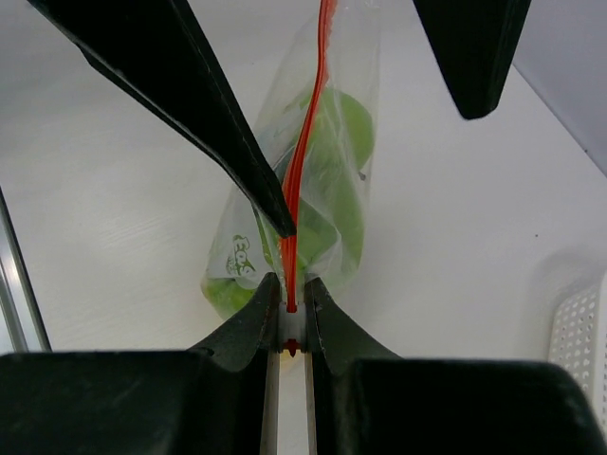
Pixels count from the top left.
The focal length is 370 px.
Estimate the distance from the camera to the point at <216, 173>. Measure in cm.
40 cm
Depth estimate for the point at <527, 243>, please. Measure in cm.
45 cm
Which is at a greater distance from the camera, the point at <558, 93> or the point at <466, 85>?
the point at <558, 93>
From where this photo was taken, how far away is the point at <21, 47> (cm)?
42 cm
From this vantage point, how far off is the point at <574, 346> (cm)?
35 cm
Depth reading at the point at <395, 330> (cm)?
38 cm
